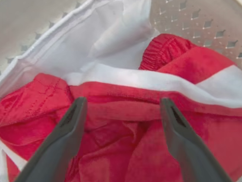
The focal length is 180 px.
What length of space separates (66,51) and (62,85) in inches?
1.31

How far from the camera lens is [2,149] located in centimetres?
14.1

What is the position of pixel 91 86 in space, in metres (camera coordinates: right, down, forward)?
(-0.020, -0.003, 0.122)

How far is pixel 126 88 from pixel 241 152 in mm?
87

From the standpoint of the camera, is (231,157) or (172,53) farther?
(172,53)

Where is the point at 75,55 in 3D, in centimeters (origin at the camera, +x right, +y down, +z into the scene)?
(-4.1, -3.1, 16.4)

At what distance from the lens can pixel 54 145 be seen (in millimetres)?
74

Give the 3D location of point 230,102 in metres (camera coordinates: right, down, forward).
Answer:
(0.069, 0.007, 0.116)

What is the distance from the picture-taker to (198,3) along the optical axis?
134 mm

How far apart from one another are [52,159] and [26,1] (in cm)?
8.8

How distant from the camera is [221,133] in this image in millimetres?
118

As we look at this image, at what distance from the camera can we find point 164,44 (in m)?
0.150

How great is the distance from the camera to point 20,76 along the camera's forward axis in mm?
132

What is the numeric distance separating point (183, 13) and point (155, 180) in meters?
0.125

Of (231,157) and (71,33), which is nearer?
(231,157)

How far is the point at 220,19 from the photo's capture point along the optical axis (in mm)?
134

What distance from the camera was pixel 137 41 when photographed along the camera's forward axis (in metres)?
0.178

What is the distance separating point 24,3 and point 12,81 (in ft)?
0.183

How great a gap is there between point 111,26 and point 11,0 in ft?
0.275

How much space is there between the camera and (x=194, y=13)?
0.467ft

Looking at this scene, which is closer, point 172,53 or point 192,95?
point 192,95
